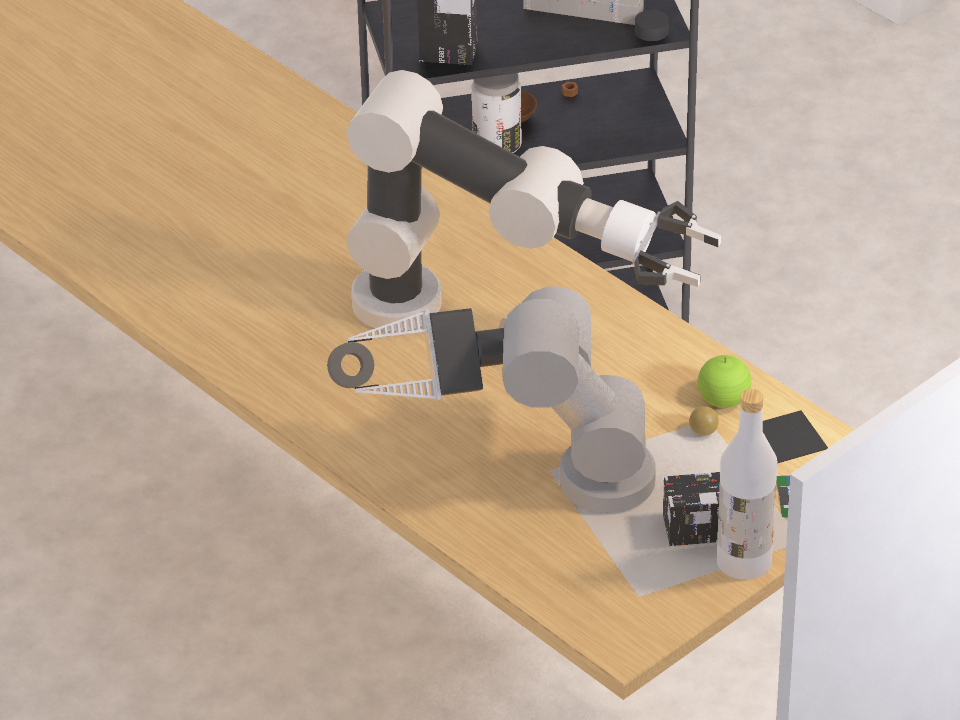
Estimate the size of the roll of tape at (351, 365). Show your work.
Actual span: about 6.4 cm
Opposite edges: (327, 365), (373, 365)
Apparent span = 373 - 327 = 46 px
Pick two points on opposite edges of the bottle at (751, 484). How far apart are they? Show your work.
Actual span: about 7.4 cm
Opposite edges: (720, 483), (775, 485)
Apparent span = sqrt((775 - 720)^2 + (485 - 483)^2) = 55 px
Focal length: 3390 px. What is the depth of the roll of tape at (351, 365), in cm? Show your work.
Depth = focal length * actual span / apparent span = 3390 * 6.4 / 46 = 471.7 cm
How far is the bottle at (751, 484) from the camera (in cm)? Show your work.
Depth = focal length * actual span / apparent span = 3390 * 7.4 / 55 = 456.1 cm
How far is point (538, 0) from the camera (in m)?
5.72
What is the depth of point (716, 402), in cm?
489.7
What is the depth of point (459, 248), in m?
5.22
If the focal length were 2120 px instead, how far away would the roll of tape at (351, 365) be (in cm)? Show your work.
Depth = focal length * actual span / apparent span = 2120 * 6.4 / 46 = 295.0 cm
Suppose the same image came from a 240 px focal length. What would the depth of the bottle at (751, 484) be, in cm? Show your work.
Depth = focal length * actual span / apparent span = 240 * 7.4 / 55 = 32.3 cm
